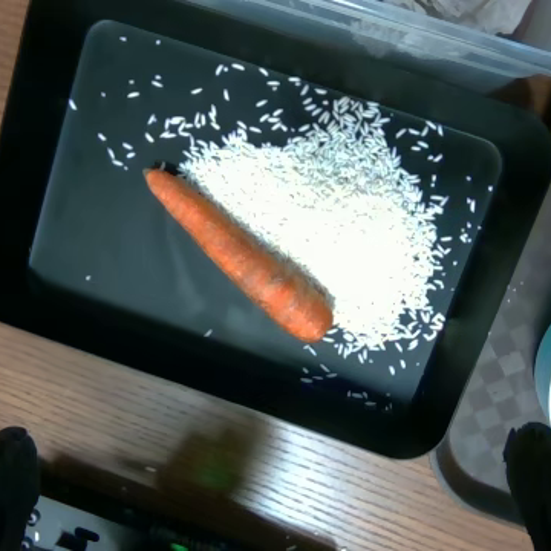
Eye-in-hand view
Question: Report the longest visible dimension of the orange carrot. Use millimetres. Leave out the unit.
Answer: 134

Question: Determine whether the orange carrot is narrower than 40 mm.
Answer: yes

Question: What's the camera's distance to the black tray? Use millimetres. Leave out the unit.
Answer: 293

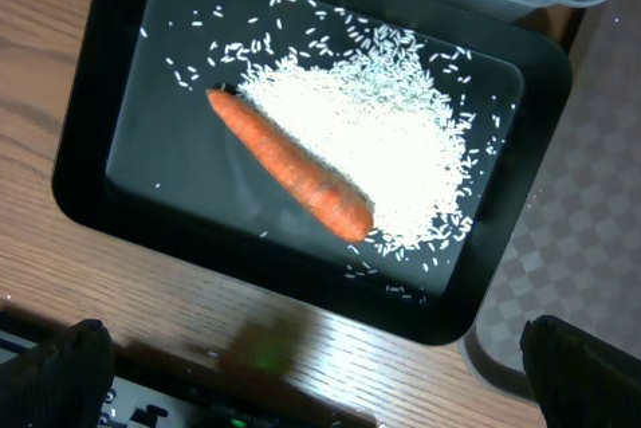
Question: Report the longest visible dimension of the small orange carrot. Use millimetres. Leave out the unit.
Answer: 134

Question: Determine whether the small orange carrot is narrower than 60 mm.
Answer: yes

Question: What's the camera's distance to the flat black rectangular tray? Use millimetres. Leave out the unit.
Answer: 299

